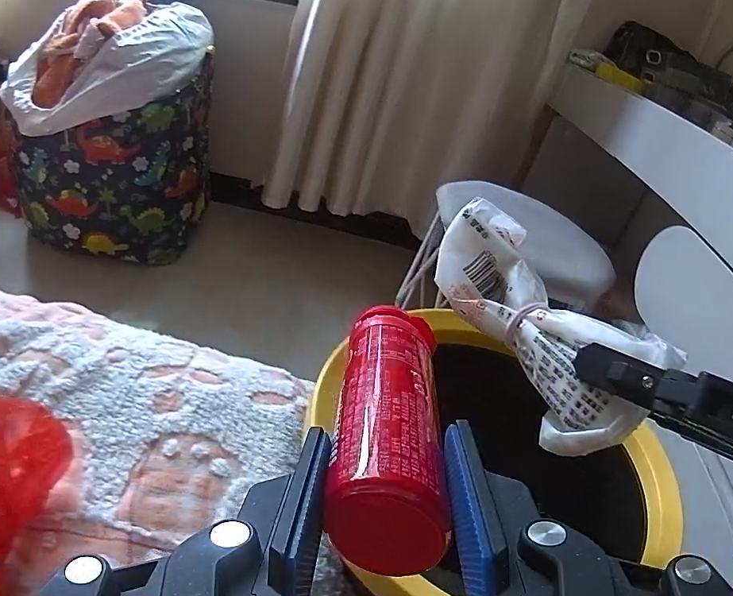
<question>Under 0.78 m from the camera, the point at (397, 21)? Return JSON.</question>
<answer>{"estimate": false}</answer>
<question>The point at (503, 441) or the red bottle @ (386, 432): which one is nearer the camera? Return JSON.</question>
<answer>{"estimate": "red bottle @ (386, 432)"}</answer>
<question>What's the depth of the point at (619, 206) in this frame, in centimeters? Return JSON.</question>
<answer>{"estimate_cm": 138.0}</answer>
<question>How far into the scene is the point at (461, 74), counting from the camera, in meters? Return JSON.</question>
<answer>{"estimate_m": 1.158}</answer>
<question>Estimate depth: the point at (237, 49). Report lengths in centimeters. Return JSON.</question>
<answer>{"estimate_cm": 118.1}</answer>
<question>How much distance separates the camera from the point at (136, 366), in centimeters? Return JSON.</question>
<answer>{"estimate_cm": 28.5}</answer>
